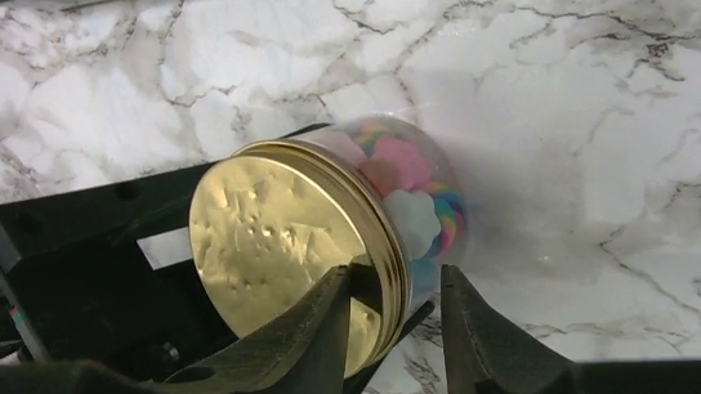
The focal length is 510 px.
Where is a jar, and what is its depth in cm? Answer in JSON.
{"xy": [362, 193], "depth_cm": 14.9}
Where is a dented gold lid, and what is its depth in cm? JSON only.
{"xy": [281, 215], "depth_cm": 15.6}
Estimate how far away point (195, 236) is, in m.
0.178
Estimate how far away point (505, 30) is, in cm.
17.1
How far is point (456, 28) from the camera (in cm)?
18.0
